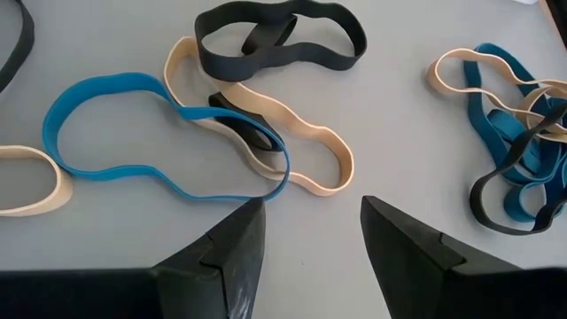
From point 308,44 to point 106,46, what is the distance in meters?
0.145

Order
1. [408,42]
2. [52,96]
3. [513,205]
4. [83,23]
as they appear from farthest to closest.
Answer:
1. [408,42]
2. [513,205]
3. [83,23]
4. [52,96]

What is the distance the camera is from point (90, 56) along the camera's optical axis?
0.630 feet

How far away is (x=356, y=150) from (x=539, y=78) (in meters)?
0.249

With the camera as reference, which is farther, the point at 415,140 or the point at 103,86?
the point at 415,140

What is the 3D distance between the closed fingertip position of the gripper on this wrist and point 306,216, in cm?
8.8

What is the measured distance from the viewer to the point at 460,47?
0.292 metres

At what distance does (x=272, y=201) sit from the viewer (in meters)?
0.192

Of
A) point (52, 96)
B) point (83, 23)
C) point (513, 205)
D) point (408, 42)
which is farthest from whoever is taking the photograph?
point (408, 42)

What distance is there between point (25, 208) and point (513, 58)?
40.5cm

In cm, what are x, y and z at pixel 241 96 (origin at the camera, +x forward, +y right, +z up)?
(18.9, -3.0, 4.2)

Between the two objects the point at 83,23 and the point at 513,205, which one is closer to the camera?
the point at 83,23

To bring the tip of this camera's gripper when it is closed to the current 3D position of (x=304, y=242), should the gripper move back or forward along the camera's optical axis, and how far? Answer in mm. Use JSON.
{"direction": "forward", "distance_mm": 80}

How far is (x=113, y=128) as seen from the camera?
0.181m

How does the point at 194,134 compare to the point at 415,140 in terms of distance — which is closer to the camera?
the point at 194,134

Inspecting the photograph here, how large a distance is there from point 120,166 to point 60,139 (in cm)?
4.1

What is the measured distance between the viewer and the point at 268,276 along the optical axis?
0.579 feet

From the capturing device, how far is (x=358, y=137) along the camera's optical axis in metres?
0.226

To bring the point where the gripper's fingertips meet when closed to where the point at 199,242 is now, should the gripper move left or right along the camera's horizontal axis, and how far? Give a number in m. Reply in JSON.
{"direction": "left", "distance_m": 0.032}

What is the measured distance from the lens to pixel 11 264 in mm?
147

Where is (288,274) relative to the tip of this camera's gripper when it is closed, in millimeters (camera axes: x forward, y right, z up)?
(71, -10, -53)

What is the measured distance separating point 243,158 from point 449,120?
0.188m

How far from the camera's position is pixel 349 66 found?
24.2cm

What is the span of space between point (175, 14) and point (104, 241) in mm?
169

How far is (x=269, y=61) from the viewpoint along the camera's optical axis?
0.213 metres

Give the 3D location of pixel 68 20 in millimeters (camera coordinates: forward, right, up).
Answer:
(196, -151, 96)

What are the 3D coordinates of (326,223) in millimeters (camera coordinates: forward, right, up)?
(197, 26, -43)
